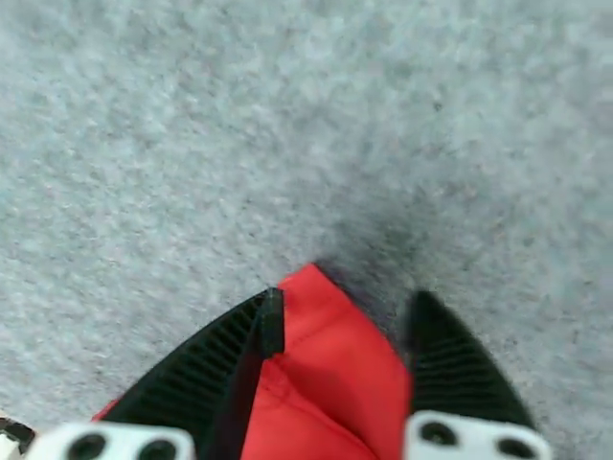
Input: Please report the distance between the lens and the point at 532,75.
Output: 9.4 cm
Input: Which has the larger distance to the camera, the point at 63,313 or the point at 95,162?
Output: the point at 63,313
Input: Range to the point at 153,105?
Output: 11.1 cm
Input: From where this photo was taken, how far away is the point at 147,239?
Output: 13.5 cm
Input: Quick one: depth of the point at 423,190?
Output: 11.3 cm
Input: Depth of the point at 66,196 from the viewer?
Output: 13.1 cm
